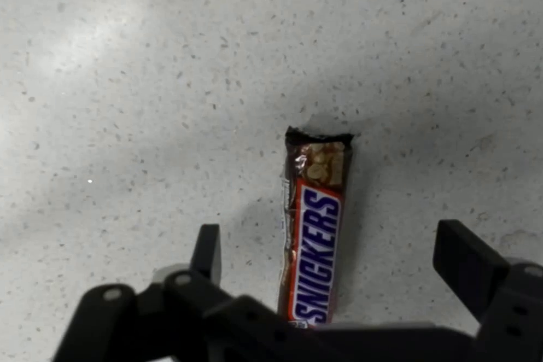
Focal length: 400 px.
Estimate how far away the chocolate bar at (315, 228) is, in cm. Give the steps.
Actual span ≈ 2.8 cm
Opposite edges: (284, 226), (338, 230)
Span in the image = √((338 − 284)² + (230 − 226)²) = 54 px
Depth = focal length × actual span ÷ span in the image = 400 × 2.8 ÷ 54 = 20.7 cm
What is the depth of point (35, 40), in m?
0.191
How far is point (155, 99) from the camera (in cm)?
20.1
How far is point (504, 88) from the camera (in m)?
0.207
